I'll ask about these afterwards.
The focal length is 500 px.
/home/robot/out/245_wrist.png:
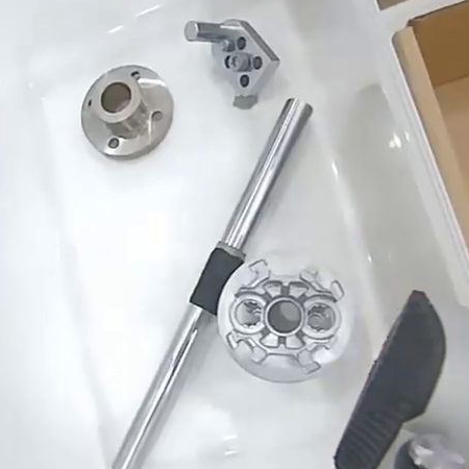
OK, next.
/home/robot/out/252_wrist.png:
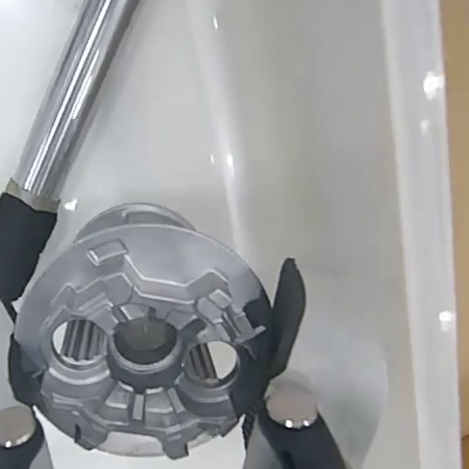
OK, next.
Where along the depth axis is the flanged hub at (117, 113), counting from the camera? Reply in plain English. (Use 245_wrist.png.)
Looking through the camera, the flanged hub at (117, 113) is about 29.5 centimeters away.

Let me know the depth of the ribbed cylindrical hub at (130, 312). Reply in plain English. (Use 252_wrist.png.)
The distance from the camera to the ribbed cylindrical hub at (130, 312) comes out to 10.6 centimeters.

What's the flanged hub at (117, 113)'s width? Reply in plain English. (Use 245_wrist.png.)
Width-wise, the flanged hub at (117, 113) comes in at 5.7 centimeters.

